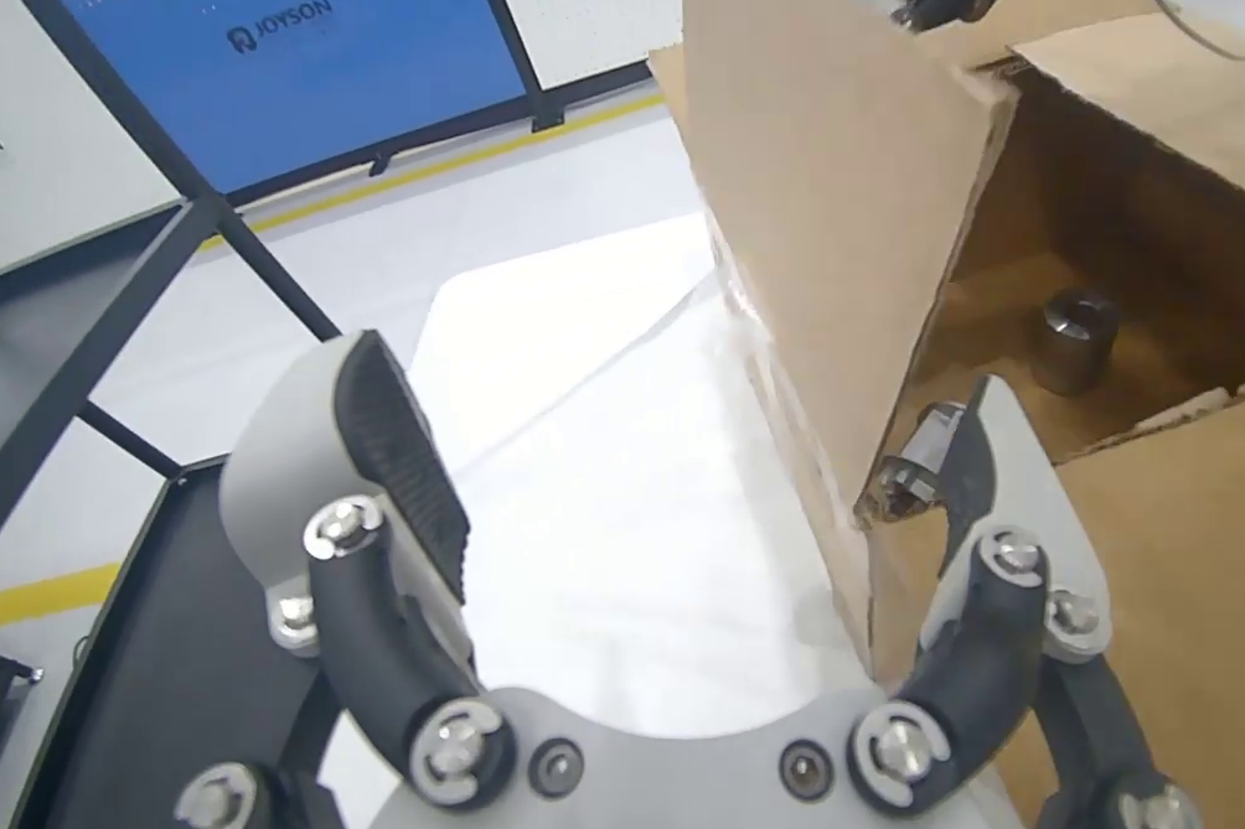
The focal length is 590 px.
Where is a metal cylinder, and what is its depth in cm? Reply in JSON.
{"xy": [1076, 343], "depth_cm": 32.0}
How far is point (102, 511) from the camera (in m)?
1.37
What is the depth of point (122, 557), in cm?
126.4
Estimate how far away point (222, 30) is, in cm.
193.8
